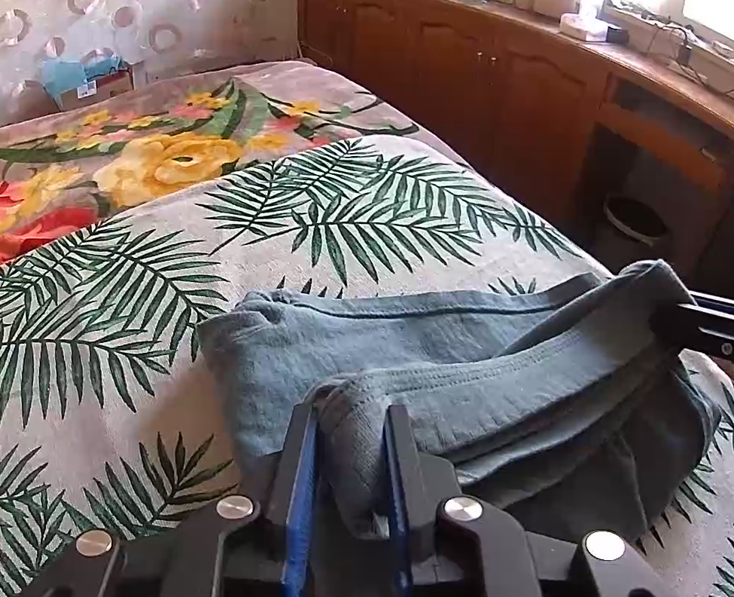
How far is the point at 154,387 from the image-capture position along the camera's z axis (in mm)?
201

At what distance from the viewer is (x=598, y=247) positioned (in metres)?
1.357

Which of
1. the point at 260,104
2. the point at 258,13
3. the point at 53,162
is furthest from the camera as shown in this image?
the point at 258,13

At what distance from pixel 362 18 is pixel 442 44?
1.396 feet

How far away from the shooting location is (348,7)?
1.592 m

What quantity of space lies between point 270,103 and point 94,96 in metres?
0.822

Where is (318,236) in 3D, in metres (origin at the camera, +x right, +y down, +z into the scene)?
(-0.030, -0.039, 0.289)

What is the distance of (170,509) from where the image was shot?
161 millimetres

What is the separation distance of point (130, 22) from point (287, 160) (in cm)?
169.8

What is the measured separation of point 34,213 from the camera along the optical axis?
0.715 metres

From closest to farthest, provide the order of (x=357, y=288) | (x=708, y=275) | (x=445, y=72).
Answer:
(x=357, y=288)
(x=708, y=275)
(x=445, y=72)

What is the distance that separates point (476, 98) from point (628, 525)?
55.23 inches

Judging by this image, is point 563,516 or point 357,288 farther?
point 357,288

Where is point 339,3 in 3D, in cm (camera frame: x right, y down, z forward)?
(-10.1, -119.7, 161.3)

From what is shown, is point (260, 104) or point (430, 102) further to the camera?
point (430, 102)

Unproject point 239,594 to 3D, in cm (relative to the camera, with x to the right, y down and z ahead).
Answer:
(-2.0, 4.8, 6.2)

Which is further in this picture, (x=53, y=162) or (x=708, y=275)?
(x=53, y=162)

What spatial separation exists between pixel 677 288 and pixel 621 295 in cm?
2.7

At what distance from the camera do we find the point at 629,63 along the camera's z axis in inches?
37.28

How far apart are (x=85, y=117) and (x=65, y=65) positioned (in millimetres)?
687

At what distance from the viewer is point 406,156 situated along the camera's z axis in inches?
14.67

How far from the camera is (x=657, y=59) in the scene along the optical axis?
1.066m

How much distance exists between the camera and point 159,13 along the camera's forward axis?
147.0 centimetres
